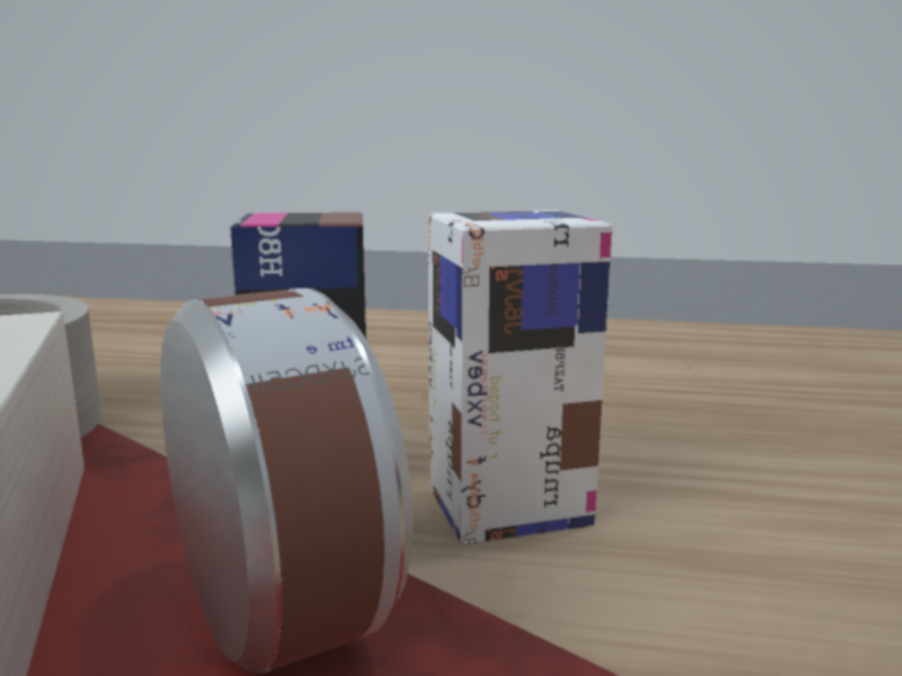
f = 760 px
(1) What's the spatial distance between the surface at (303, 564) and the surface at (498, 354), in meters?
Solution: Approx. 0.092 meters.
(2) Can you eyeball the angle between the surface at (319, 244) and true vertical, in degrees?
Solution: Approx. 0°.
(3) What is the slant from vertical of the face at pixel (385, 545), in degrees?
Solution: Approx. 0°.
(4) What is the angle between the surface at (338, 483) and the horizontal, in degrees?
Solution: Approx. 70°.
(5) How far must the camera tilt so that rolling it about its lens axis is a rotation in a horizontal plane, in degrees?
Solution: Approx. 75°.
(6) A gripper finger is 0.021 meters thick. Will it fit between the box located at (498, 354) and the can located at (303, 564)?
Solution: Yes.
